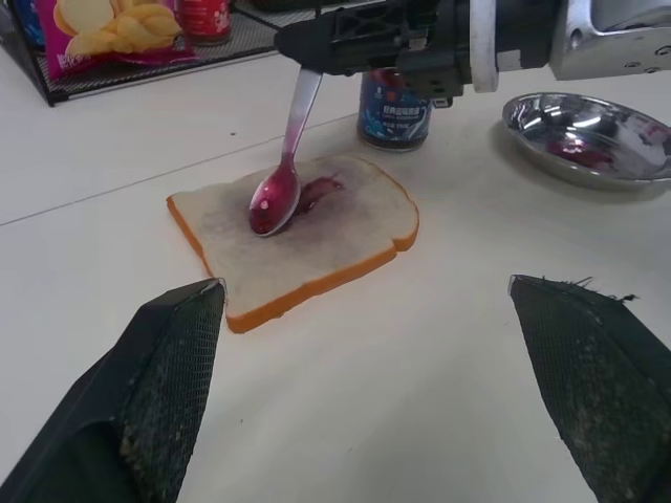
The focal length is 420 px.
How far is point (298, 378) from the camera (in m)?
0.181
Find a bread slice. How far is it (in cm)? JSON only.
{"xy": [364, 222], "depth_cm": 24.3}
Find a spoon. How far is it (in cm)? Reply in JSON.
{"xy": [274, 203], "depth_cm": 22.4}
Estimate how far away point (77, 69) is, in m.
0.376
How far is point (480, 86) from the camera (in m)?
0.194
